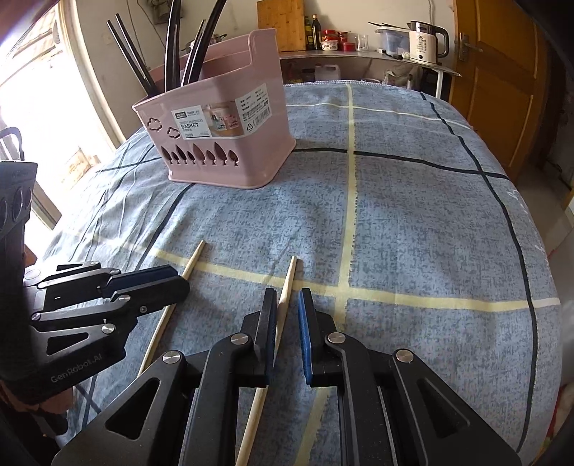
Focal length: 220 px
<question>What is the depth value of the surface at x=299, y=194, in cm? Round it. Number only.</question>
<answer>18</answer>
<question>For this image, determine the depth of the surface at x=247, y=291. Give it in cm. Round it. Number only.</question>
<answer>14</answer>
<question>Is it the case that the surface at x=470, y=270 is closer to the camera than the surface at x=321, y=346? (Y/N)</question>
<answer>N</answer>
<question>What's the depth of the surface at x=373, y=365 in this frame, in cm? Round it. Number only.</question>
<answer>7</answer>
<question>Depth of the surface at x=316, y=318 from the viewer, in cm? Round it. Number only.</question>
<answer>9</answer>
